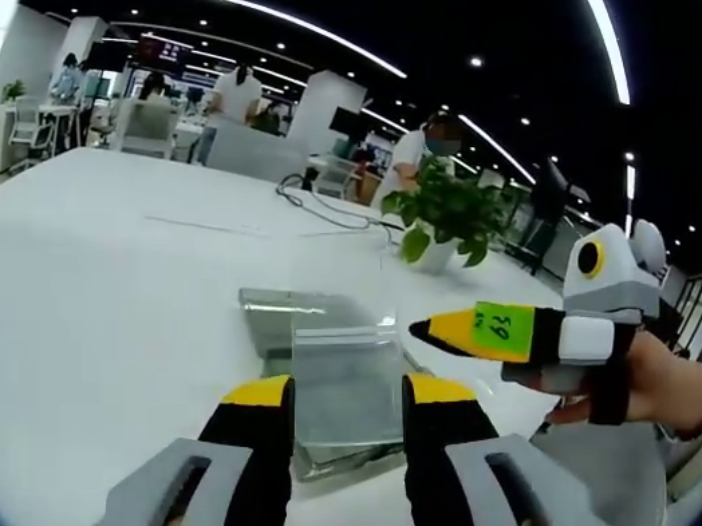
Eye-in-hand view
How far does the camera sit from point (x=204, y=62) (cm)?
427.6
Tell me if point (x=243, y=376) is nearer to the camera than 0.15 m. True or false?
False.
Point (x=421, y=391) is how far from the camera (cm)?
9.1
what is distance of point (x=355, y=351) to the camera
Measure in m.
0.135
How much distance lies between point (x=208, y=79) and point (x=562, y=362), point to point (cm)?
662.7
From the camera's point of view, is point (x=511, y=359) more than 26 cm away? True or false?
False.
